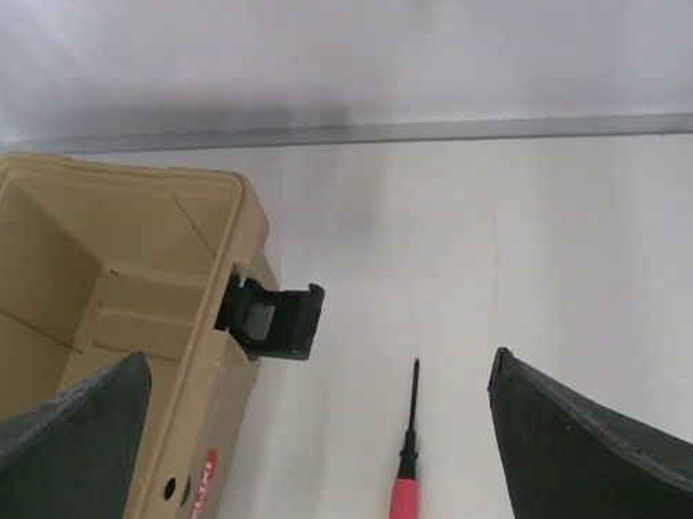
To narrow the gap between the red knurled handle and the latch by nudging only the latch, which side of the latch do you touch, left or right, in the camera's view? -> left
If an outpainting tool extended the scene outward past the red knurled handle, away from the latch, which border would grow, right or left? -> right
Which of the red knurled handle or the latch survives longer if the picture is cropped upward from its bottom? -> the latch
